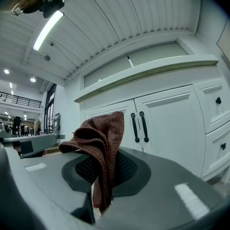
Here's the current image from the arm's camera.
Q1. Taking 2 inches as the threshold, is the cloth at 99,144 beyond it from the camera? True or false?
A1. true

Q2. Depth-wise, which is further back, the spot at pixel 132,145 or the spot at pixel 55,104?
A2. the spot at pixel 55,104

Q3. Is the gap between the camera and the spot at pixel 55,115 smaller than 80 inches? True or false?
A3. false

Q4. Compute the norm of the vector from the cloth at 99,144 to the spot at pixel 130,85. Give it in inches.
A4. about 11.9 inches

